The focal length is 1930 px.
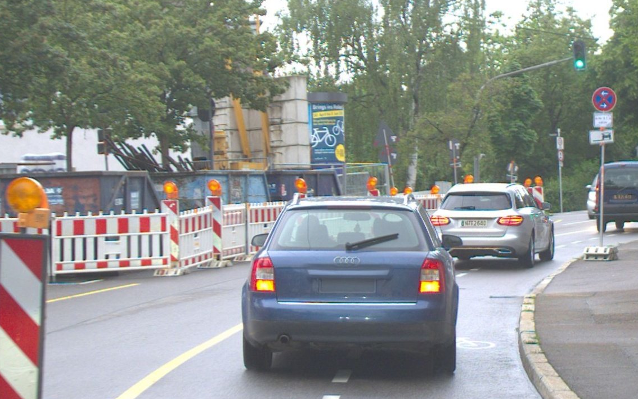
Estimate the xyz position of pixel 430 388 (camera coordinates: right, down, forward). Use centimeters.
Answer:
(87, 147, 1510)

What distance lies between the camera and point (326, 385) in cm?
1504

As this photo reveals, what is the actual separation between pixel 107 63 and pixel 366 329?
957 inches

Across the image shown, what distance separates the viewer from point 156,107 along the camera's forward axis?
1547 inches

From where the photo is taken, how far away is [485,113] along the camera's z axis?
214 feet

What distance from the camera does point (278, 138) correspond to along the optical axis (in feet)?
169

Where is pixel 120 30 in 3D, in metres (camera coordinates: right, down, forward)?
(-4.09, -3.45, 39.62)

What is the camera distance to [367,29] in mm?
74854

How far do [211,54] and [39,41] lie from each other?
1102 centimetres

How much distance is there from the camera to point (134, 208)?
3210 cm

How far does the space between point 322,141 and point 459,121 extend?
49.8ft

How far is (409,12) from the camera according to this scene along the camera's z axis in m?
75.0

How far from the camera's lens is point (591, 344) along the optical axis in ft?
57.6

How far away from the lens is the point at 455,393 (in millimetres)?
14520

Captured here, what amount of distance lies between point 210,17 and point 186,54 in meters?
1.93

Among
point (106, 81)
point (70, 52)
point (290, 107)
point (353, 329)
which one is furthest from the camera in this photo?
point (290, 107)

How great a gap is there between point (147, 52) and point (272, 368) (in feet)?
84.3

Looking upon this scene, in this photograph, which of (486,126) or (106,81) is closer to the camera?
(106,81)

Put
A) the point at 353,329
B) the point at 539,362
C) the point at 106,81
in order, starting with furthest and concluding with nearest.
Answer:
the point at 106,81 > the point at 539,362 > the point at 353,329

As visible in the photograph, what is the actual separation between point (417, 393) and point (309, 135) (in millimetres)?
35647

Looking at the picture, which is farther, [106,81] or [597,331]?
[106,81]

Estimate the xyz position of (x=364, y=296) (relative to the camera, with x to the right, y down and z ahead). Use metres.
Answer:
(0.34, 0.72, 14.41)

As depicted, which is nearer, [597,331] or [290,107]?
[597,331]
